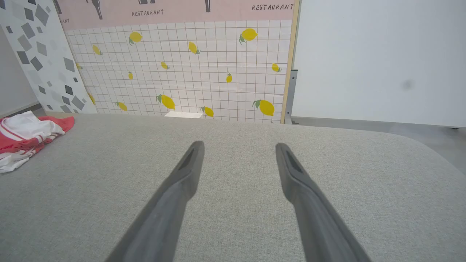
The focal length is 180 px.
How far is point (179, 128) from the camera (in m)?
0.456
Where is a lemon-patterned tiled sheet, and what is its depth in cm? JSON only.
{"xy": [204, 67], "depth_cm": 92.8}
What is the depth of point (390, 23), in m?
0.836
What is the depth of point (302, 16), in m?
0.886
